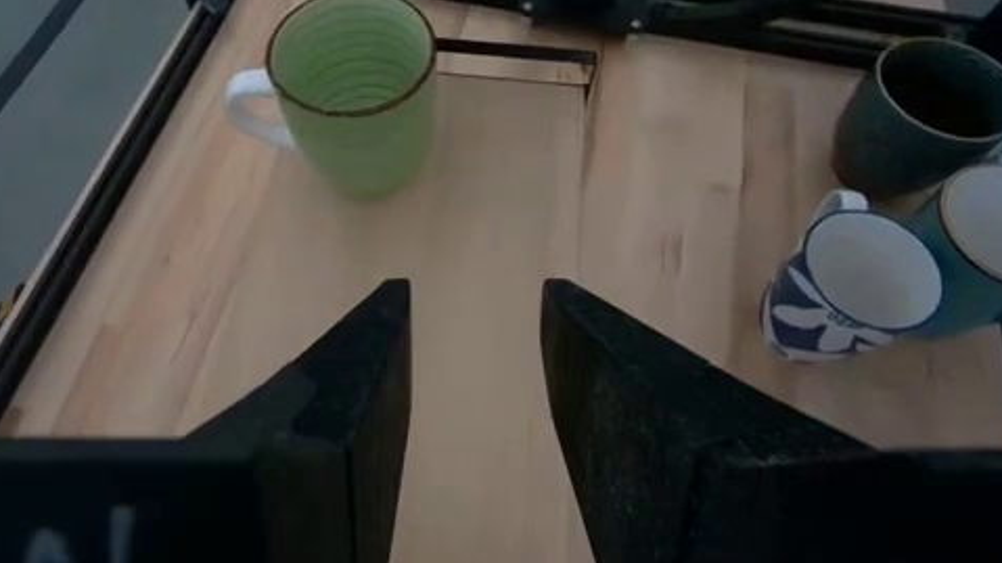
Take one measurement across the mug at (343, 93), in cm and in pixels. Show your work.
Physical size ≈ 9.9 cm
Opposite edges: (306, 155), (401, 0)
Size in pixels = sqrt((401 - 306)^2 + (155 - 0)^2) = 182 px
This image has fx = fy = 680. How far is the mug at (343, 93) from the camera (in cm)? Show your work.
Depth = focal length * physical size / size in pixels = 680 * 9.9 / 182 = 37.0 cm
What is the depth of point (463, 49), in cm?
67.0
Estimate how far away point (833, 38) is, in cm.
64.5
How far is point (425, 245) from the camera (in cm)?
40.7
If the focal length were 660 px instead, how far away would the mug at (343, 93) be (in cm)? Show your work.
Depth = focal length * physical size / size in pixels = 660 * 9.9 / 182 = 35.9 cm
